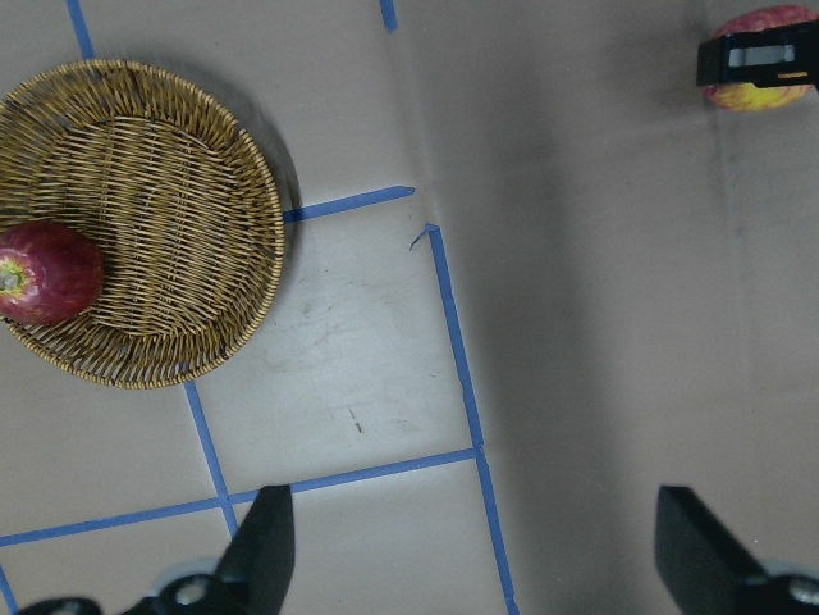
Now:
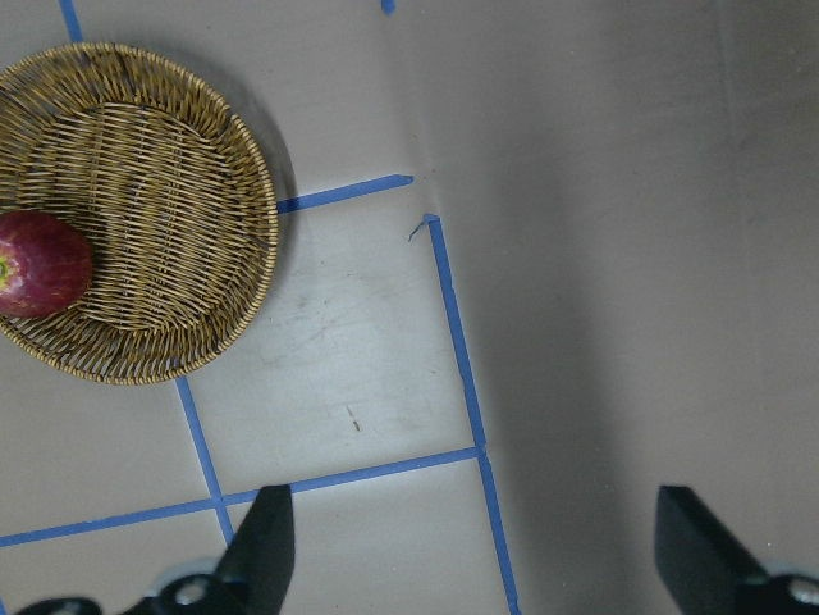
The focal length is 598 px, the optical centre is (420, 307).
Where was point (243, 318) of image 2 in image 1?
[250, 324]
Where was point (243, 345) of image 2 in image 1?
[250, 350]
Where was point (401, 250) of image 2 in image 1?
[402, 259]
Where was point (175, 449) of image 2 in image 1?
[183, 450]
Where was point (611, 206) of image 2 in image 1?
[604, 217]
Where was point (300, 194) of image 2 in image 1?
[305, 204]
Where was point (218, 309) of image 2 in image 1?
[225, 315]
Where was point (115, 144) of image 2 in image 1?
[125, 155]
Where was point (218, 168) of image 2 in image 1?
[225, 179]
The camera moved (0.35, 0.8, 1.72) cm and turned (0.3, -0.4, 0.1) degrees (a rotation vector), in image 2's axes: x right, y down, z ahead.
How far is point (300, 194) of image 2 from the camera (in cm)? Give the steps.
Same point in image 1: (305, 204)
Lens distortion: small
Corrected for the turn = (305, 204) rotated by (-0.3, 0.4, -0.1) degrees = (309, 208)
Parallax in y = 208 - 194 = 14 px
Pixels from centre = 208 - 307 = -99 px
Depth = (focal length · move down - pixels from centre · move ahead) / parallax = (598 · 0.8 - (-99) · 1.72) / 14 = (478.4 - (-170.28)) / 14 = 648.68 / 14 = 46.3 cm
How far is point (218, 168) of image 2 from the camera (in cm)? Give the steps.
Same point in image 1: (225, 179)
Lens distortion: small
Corrected for the turn = (225, 179) rotated by (-0.3, 0.4, -0.1) degrees = (230, 183)
Parallax in y = 183 - 168 = 15 px
Pixels from centre = 183 - 307 = -124 px
Depth = (focal length · move down - pixels from centre · move ahead) / parallax = (598 · 0.8 - (-124) · 1.72) / 15 = (478.4 - (-213.28)) / 15 = 691.68 / 15 = 46.1 cm
